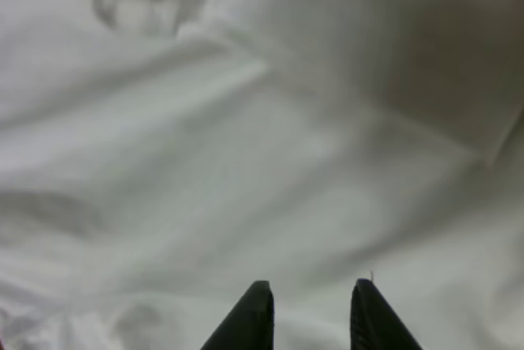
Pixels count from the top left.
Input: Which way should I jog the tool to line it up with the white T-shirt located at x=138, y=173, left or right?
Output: Left.
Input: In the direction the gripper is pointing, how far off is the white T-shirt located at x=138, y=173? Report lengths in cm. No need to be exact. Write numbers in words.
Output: Eight centimetres.
